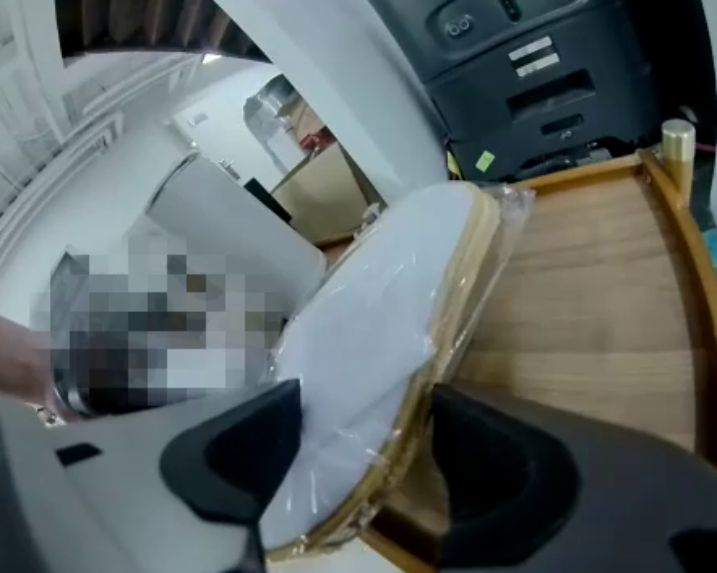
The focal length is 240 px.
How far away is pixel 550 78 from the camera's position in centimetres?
32.8

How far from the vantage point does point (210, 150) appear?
2550 mm

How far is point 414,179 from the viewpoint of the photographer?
67.9 cm

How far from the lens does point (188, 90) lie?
7.384 ft

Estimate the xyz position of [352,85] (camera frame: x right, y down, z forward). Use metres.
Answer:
(-0.020, -0.521, 0.522)

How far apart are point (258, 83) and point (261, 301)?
4.035 m

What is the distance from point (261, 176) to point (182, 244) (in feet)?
10.649

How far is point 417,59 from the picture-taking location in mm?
451

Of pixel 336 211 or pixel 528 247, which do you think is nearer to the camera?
pixel 528 247

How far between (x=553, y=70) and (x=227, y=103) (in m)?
3.730

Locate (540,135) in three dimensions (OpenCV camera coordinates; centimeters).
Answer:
(43.2, -35.5, 43.4)

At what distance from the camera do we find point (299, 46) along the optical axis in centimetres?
41.4

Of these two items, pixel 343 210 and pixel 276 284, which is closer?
pixel 276 284

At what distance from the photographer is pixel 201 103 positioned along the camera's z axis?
239.1 cm

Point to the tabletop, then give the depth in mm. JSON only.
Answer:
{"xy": [591, 325], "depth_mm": 107}

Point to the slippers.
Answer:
(375,315)

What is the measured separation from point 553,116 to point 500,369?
2.013 ft

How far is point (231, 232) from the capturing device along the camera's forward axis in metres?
0.299

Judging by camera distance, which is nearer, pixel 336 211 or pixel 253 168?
pixel 336 211
